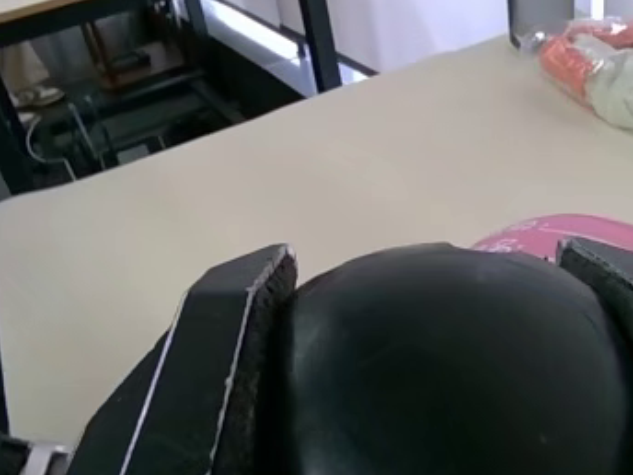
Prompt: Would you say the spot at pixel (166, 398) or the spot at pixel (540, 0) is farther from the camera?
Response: The spot at pixel (540, 0) is the farther one.

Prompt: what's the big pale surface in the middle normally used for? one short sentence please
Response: it's a tabletop, used for putting things on and working at.

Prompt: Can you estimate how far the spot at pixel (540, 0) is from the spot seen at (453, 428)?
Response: Approximately 0.908 meters.

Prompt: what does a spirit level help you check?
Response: whether a surface is level or plumb

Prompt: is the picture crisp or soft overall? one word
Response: soft

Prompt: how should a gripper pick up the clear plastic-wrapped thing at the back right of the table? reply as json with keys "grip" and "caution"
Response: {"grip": "close gently around the middle of the bundle", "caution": "don't squeeze hard or snag the loose plastic, it could tear or slip"}

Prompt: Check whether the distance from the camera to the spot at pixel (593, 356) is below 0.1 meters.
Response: Yep.

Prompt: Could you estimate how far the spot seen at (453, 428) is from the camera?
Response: Roughly 0.062 meters.

